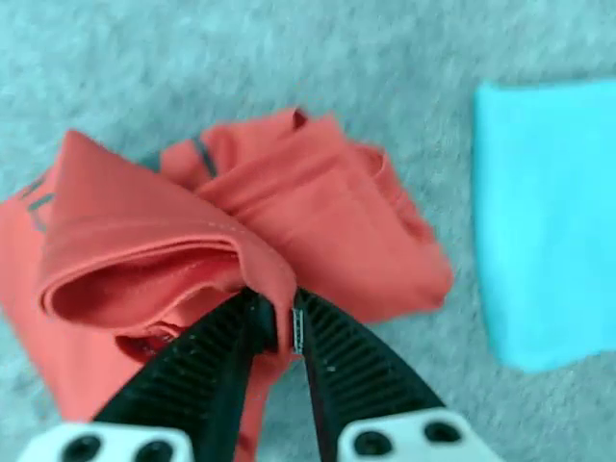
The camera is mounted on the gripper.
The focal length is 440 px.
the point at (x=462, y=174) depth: 0.222 meters.
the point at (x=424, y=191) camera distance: 0.220 meters.
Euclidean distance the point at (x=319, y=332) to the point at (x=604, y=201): 0.186 meters.
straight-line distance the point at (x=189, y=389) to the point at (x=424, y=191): 0.166 meters.
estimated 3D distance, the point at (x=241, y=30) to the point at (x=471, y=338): 0.194 meters.
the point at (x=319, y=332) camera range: 0.107 meters.
